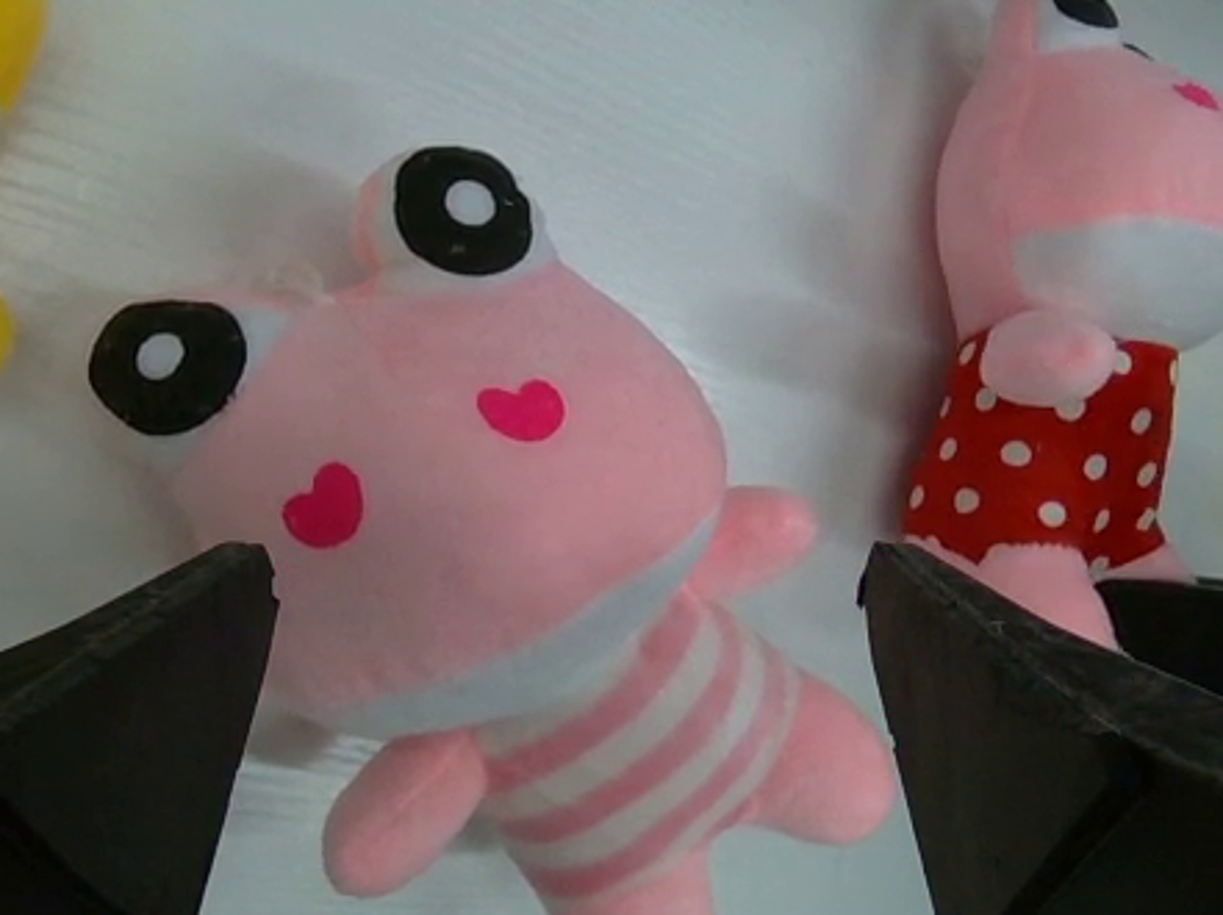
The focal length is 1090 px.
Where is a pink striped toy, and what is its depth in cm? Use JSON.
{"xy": [519, 514], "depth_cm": 19.9}
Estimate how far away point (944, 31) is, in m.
0.355
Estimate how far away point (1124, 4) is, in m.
0.402
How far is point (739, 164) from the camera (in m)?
0.318
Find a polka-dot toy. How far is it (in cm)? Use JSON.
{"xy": [1074, 320], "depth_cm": 29.4}
